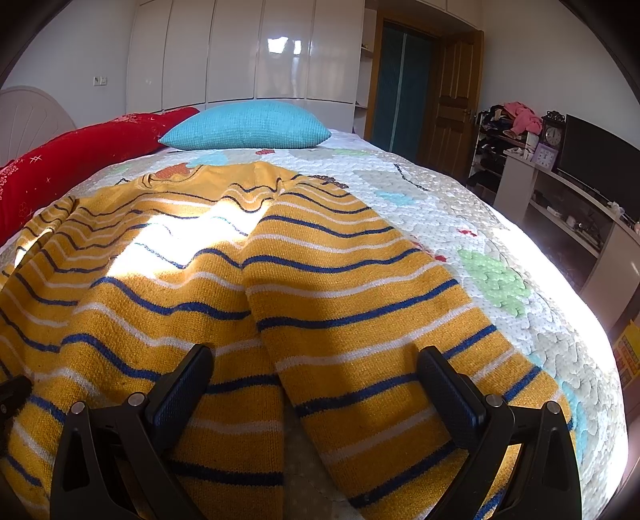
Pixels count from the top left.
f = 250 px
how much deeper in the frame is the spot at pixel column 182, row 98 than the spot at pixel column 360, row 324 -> 1340 millimetres
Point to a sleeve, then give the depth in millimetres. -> column 360, row 304, 135 millimetres
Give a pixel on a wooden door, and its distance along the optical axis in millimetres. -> column 456, row 100, 1801 millimetres
